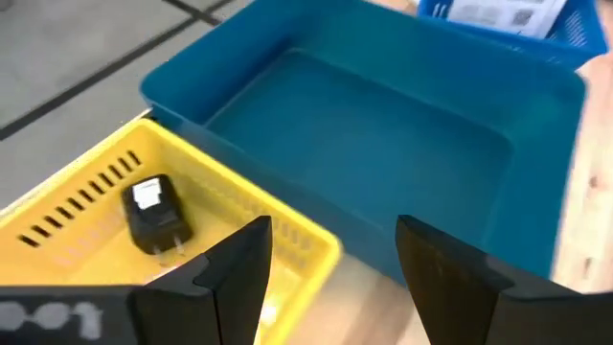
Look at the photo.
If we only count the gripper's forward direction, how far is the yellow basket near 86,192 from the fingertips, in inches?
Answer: I'd say 2.9 inches.
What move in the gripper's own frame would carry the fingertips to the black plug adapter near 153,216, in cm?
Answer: Move 10.3 centimeters to the left, 3.1 centimeters down and 6.9 centimeters forward.
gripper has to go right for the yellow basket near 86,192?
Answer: No
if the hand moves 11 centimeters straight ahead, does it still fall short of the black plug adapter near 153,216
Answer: No
